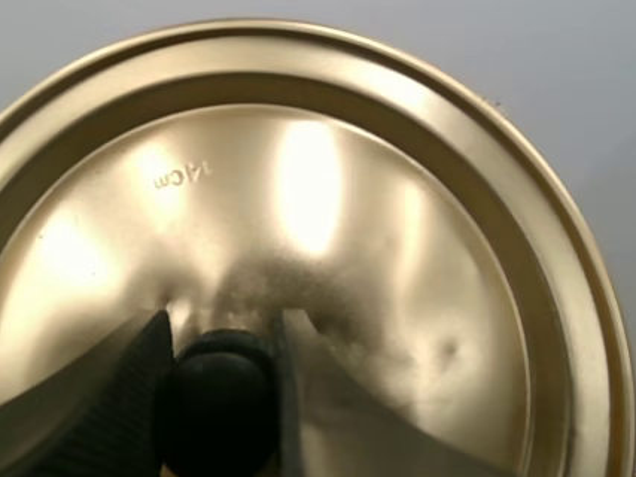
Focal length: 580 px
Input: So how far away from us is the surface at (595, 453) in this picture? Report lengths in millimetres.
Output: Roughly 133 millimetres.
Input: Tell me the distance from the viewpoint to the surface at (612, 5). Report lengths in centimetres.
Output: Roughly 44.7 centimetres.
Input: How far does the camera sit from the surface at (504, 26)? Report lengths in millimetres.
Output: Roughly 431 millimetres.
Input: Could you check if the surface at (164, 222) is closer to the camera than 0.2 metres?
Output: Yes.
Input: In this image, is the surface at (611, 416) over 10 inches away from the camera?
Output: No.
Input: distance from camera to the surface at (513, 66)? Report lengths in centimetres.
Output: Roughly 44.5 centimetres.
